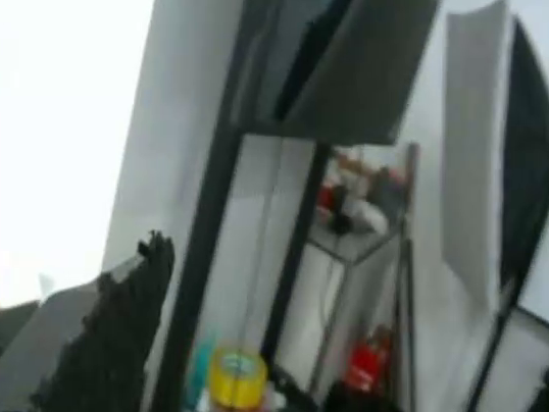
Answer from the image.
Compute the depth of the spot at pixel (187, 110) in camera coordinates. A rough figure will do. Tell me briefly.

It's 88 centimeters away.

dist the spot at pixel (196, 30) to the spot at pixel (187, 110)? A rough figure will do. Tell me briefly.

roughly 10 centimeters

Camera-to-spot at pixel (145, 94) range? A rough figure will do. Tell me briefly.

Roughly 79 centimeters.

